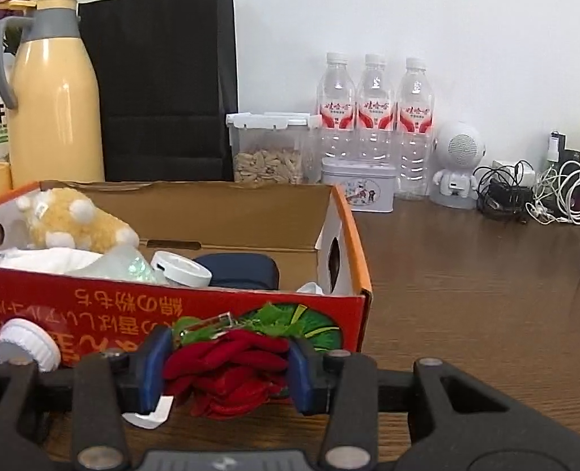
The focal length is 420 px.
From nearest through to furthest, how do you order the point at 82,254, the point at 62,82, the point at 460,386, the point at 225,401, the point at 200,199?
the point at 460,386 → the point at 225,401 → the point at 82,254 → the point at 200,199 → the point at 62,82

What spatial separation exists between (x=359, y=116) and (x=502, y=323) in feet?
1.370

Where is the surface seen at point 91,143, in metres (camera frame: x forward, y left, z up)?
(0.527, 0.271, 0.129)

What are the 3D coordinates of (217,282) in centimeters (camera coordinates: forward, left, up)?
(28.5, 4.9, -3.3)

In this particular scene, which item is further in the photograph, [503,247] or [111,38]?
[111,38]

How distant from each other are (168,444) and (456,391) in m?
0.153

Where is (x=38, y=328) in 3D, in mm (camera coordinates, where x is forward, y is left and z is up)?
(203, 140, -54)

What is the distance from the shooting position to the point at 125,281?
19.3cm

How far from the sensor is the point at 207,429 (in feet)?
0.640

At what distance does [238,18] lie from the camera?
63.9 centimetres

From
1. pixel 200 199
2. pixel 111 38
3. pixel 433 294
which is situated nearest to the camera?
pixel 433 294

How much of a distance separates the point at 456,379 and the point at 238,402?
77mm

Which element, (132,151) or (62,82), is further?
(132,151)

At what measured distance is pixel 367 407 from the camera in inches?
2.94

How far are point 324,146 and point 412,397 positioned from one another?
22.77 inches

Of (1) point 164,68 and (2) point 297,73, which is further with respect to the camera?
(2) point 297,73

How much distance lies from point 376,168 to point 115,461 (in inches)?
21.87

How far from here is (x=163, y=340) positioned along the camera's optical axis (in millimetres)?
118

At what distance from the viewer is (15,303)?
0.662 ft

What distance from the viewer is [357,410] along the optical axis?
0.074 meters

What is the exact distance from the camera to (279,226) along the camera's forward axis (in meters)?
0.420

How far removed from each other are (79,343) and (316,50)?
59.6cm

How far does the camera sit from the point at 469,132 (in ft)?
2.007
